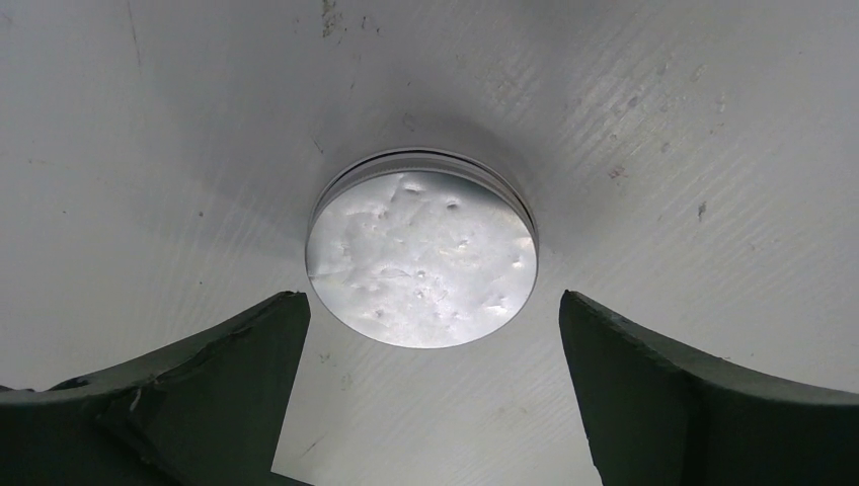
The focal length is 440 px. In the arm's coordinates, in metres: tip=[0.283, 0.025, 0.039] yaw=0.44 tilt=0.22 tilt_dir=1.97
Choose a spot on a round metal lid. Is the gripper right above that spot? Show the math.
Round metal lid: at (421, 255)
Where the gripper would land: (431, 275)
Gap right in the picture ≈ -0.002 m
Gap up in the picture ≈ 0.009 m
Picture right, in the arm's axes = (cos(yaw), sin(yaw)) = (cos(0.44), sin(0.44)) = (0.905, 0.426)
Picture up, in the arm's axes = (-sin(yaw), cos(yaw)) = (-0.426, 0.905)
Move = gap right × picture right + gap up × picture up = -0.002 × (0.905, 0.426) + 0.009 × (-0.426, 0.905) = (-0.006, 0.007) m
Target = tip + move = (0.283, 0.025) + (-0.006, 0.007) = (0.277, 0.032) m
Distance to move = √((-0.006)² + 0.007²) = 0.009 m
Lined up (within 0.02 m)? 0.009 < 0.02, so yes
